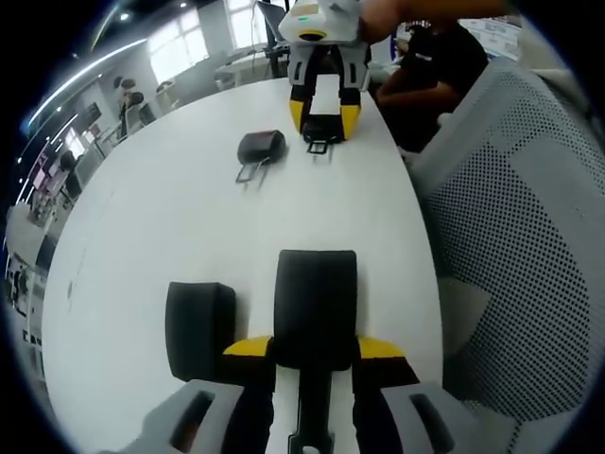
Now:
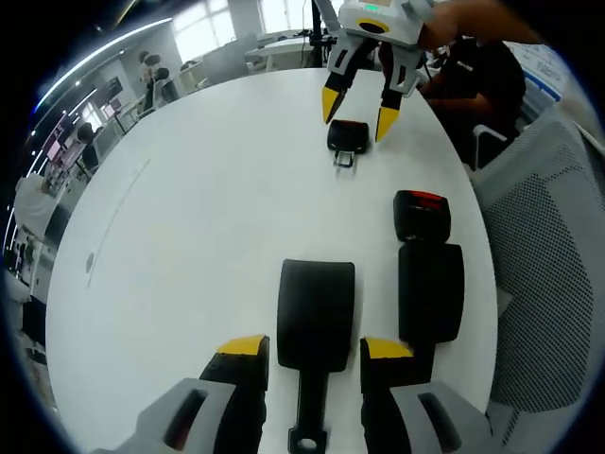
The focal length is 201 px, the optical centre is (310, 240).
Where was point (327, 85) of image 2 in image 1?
moved
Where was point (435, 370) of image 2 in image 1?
[335, 399]
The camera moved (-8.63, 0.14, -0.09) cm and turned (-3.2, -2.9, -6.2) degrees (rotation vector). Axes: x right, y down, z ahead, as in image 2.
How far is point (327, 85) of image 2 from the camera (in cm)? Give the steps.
Same point in image 1: it moved, so can't triangulate
Depth by eye ≈ 18.4 cm
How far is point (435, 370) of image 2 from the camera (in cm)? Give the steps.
Same point in image 1: (335, 399)
Lens distortion: too large to triangulate
Depth by eye ≈ 11.0 cm
